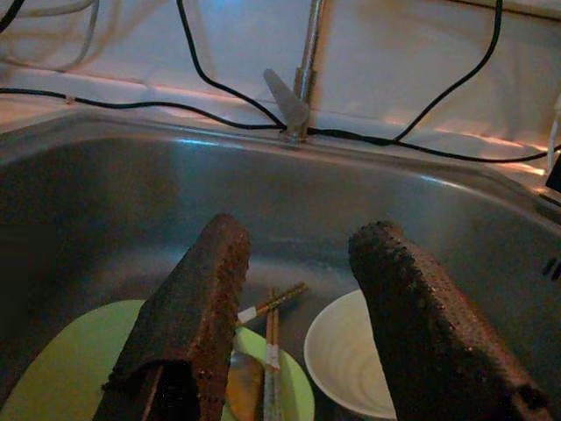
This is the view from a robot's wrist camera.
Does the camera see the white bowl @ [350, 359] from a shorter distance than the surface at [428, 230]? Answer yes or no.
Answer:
yes
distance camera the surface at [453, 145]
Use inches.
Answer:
20.5 in
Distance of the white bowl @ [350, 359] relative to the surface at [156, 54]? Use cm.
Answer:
44.7 cm
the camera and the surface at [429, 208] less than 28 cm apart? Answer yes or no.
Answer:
no
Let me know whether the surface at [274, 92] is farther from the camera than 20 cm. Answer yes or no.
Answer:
yes
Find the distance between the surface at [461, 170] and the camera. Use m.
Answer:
0.454 m
